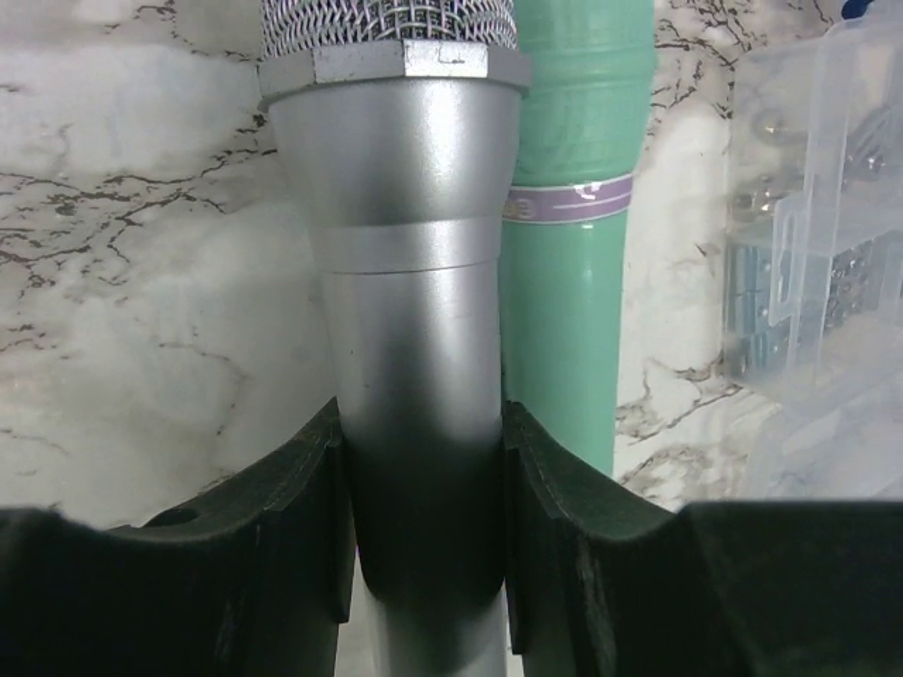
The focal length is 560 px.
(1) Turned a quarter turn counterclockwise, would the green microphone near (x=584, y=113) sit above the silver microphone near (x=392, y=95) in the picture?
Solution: yes
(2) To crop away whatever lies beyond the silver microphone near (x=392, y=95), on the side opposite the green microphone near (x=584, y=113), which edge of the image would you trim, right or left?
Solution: left
